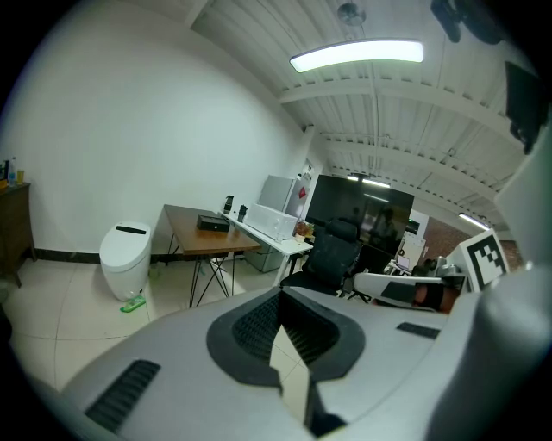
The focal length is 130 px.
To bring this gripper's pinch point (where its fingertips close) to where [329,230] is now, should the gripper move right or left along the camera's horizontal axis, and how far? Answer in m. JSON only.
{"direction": "right", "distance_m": 0.566}

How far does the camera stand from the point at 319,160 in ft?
9.107

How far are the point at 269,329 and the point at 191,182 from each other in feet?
5.349

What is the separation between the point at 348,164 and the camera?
3322mm

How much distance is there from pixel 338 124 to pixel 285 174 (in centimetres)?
140.5

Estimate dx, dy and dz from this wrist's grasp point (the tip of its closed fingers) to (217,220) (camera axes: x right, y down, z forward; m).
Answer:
(-0.498, -0.058, 0.924)

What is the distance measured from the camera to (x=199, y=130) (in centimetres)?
113.0

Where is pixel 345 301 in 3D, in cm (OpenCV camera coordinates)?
(5.0, 5.8, 7.9)

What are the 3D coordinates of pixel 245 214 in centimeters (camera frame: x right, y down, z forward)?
(-35.5, -8.5, 145.8)

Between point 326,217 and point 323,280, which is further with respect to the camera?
point 326,217

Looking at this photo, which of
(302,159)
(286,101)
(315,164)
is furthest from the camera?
(315,164)

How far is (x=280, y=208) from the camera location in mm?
1812

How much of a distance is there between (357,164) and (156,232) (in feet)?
14.640

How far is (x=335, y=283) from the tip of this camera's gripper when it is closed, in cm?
142.6

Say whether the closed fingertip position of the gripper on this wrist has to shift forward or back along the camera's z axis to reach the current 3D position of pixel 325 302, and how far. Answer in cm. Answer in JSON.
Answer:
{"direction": "back", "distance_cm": 2.9}

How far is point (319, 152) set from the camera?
266.6 cm

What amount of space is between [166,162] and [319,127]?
2.719 meters

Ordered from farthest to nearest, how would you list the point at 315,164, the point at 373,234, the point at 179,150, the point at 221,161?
1. the point at 315,164
2. the point at 221,161
3. the point at 373,234
4. the point at 179,150

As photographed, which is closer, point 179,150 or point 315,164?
point 179,150

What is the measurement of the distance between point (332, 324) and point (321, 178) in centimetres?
186.6

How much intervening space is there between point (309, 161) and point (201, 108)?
81.01 inches

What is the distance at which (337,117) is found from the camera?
1.787 meters

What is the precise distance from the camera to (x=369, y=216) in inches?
52.53

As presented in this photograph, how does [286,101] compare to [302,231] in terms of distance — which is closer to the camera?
[302,231]

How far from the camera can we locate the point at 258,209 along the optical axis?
4.377 ft

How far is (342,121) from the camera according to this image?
183.9 cm

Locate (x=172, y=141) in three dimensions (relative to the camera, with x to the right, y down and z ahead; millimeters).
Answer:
(-1050, -805, 980)
